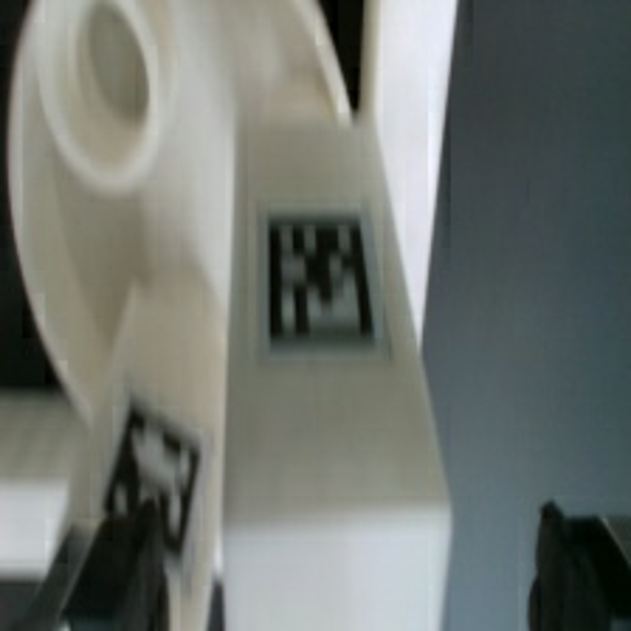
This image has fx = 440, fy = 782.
- What's the depth of the surface at (460,454) in this frame?
A) 128 mm
B) 193 mm
- B)
- What's the depth of the surface at (271,277) in this frame?
A) 47 mm
B) 86 mm
- B)
- What's the depth of the surface at (505,198) in this frame?
A) 1444 mm
B) 164 mm
C) 338 mm
D) 699 mm
- B)
- What's the depth of the surface at (432,283) in this frame?
A) 89 mm
B) 637 mm
C) 171 mm
D) 330 mm
- C)
- What's the depth of the surface at (494,29) in this frame?
A) 148 mm
B) 283 mm
- A)
- What's the depth of the surface at (71,342) in this frame?
A) 247 mm
B) 424 mm
C) 144 mm
D) 84 mm
- C)
- Depth reading at the surface at (29,116)?
A) 1007 mm
B) 123 mm
C) 500 mm
D) 249 mm
- B)
